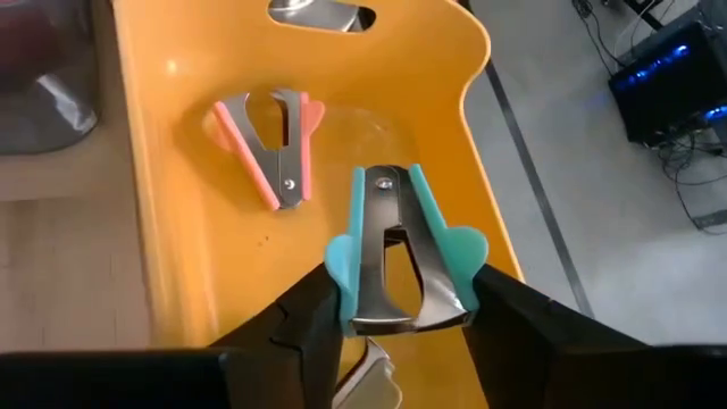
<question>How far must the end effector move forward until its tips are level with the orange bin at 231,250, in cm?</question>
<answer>4.7 cm.</answer>
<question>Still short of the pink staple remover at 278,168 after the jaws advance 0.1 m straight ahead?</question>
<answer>No.</answer>
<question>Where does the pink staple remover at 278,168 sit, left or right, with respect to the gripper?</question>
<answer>Left.</answer>
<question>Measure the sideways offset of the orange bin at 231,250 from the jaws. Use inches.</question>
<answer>Left by 2.8 in.</answer>
